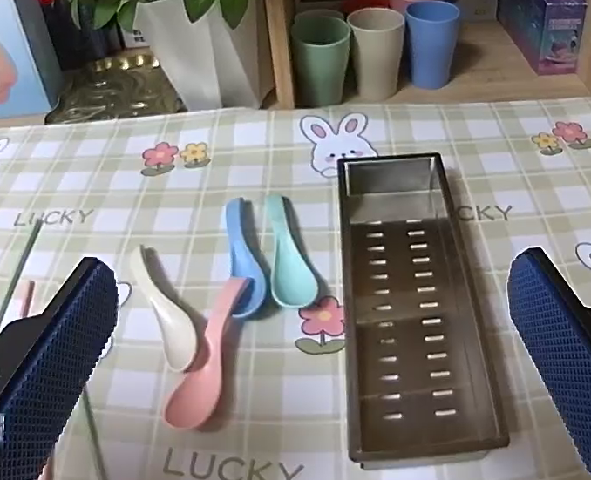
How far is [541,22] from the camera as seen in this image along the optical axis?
24.78 inches

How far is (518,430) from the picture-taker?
13.18 inches

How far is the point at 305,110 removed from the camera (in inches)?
23.55

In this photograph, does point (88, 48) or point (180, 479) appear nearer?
point (180, 479)

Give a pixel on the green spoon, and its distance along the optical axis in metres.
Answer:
(287, 264), 0.448 metres

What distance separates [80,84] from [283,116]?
1.240ft

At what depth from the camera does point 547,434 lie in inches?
12.94

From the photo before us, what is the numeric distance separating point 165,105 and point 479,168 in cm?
42.2

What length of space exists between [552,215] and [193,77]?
0.42m

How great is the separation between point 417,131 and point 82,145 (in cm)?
39.7

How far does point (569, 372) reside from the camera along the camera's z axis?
8.8 centimetres

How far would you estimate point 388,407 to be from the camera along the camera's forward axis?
14.34 inches

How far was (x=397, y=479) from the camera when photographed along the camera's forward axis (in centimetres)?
32.5

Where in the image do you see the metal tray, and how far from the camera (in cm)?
(416, 312), 41.7 cm

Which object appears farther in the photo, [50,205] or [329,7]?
[329,7]

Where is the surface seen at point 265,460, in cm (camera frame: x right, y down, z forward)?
(-2.0, 15.1, 34.5)

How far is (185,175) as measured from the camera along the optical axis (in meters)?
0.56

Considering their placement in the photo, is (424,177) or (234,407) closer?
(234,407)

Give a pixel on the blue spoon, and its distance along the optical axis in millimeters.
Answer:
[239, 260], 456 millimeters

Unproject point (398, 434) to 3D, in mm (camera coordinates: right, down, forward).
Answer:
(68, 135, 347)
